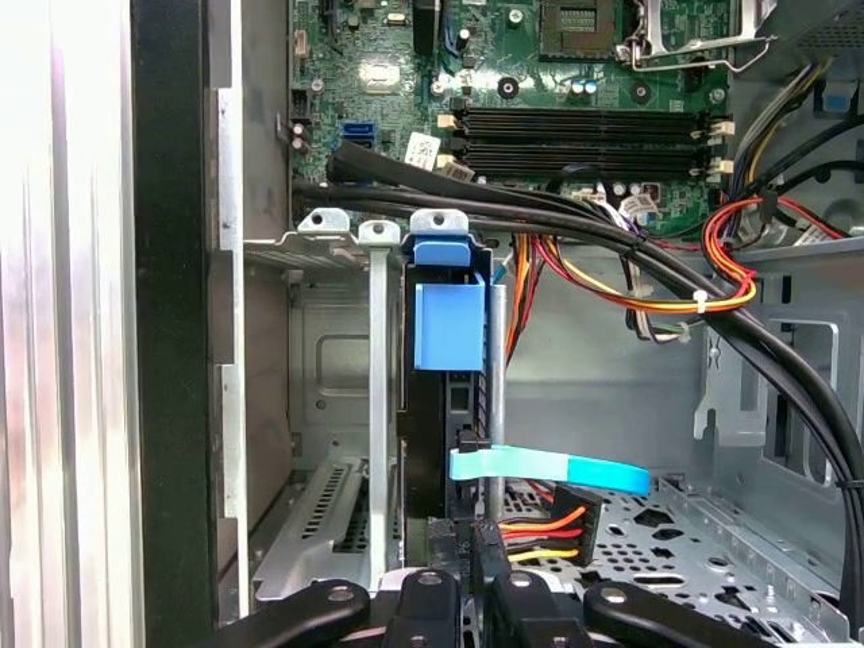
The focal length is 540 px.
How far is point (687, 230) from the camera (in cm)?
29.6
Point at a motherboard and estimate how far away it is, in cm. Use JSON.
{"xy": [481, 91], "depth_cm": 29.5}
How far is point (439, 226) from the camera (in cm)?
15.9
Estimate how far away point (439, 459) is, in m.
0.169
